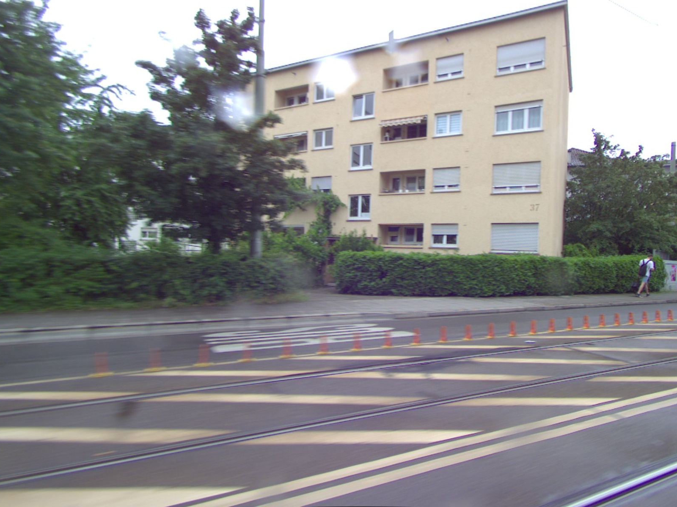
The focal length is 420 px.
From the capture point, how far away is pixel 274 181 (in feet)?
37.8

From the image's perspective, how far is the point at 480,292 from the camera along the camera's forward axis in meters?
15.7

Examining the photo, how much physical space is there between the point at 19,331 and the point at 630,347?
10.8 m

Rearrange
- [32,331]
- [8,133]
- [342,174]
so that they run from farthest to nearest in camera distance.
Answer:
[342,174]
[8,133]
[32,331]

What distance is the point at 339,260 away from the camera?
59.0ft

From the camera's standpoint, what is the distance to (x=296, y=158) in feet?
36.4

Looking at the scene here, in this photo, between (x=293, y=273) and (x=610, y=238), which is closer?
(x=293, y=273)

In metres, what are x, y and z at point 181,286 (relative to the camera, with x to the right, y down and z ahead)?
(-4.21, 0.87, 11.52)

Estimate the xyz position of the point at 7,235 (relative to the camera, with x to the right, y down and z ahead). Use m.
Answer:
(-8.25, -0.43, 10.94)

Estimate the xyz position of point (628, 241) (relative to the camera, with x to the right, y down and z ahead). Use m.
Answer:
(18.43, -0.72, 25.42)

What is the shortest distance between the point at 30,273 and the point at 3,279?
54cm

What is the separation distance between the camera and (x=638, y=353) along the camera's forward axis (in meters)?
6.41

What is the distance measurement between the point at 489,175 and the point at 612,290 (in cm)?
752

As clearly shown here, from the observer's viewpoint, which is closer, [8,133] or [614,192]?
[8,133]

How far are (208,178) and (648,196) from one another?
2319 centimetres

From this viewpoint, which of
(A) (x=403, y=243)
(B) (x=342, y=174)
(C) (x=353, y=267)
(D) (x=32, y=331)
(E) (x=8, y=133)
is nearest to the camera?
(D) (x=32, y=331)

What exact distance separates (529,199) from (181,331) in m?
16.2

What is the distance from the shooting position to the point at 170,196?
1127 centimetres

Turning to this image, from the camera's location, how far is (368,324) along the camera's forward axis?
937cm

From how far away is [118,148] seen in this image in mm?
10955

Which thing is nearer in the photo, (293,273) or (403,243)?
(293,273)

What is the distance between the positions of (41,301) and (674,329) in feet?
47.4

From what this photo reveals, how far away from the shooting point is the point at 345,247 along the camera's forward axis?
19.5 metres
